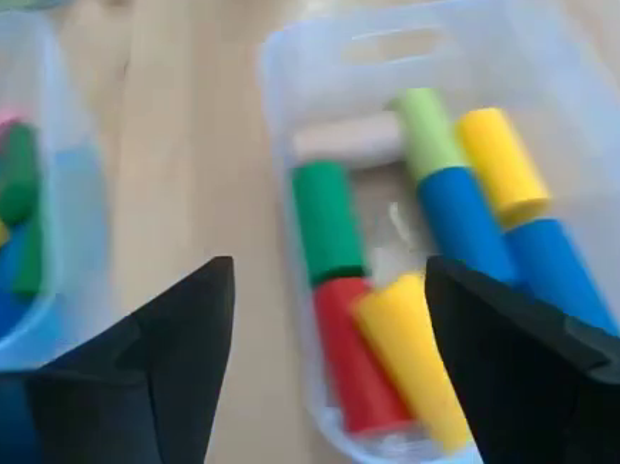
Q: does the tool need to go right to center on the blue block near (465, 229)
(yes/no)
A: Yes.
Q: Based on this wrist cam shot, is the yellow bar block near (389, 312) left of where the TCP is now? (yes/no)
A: No.
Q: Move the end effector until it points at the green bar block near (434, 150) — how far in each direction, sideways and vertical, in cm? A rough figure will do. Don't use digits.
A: Right seven centimetres, then up zero centimetres.
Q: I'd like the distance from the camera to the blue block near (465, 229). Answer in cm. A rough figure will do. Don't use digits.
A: Twenty-two centimetres.
